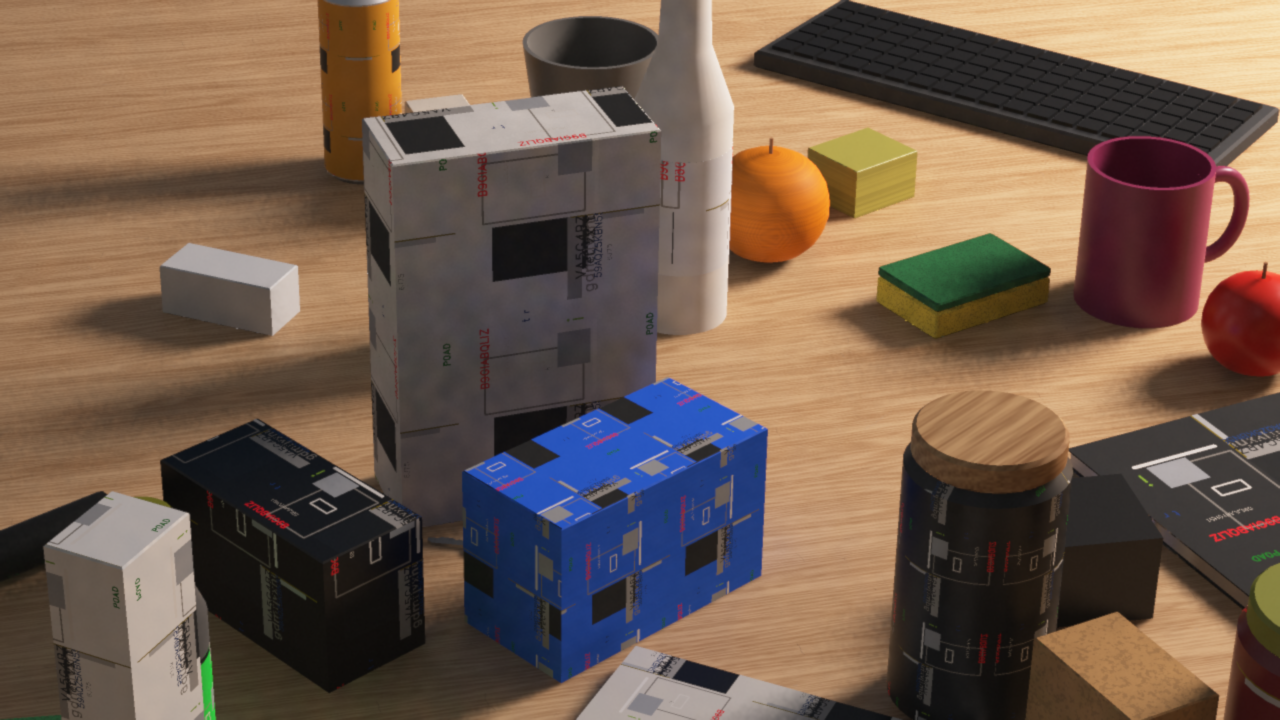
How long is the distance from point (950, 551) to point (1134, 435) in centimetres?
32.1

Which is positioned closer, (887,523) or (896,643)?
(896,643)

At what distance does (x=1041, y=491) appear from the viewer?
1.262m

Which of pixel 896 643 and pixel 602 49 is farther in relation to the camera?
pixel 602 49

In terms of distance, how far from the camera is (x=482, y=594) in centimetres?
138.2

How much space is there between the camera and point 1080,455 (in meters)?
1.537

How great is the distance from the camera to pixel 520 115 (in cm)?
142.8

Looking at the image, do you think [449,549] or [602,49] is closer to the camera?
[449,549]

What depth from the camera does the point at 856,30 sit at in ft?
6.778

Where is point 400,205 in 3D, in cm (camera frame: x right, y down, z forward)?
(-12.0, -7.8, 138.4)

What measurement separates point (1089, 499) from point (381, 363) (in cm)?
37.8

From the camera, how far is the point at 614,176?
141.8cm

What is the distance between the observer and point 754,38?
2.090m

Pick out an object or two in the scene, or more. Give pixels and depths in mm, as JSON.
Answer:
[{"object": "sponge", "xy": [963, 285], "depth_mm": 1684}, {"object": "block", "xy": [865, 171], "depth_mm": 1808}]

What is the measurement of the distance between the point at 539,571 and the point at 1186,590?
0.349 meters

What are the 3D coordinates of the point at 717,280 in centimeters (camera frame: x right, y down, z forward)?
(4.7, -4.8, 167.0)

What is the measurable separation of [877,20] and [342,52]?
468mm

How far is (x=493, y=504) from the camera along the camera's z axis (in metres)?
1.349
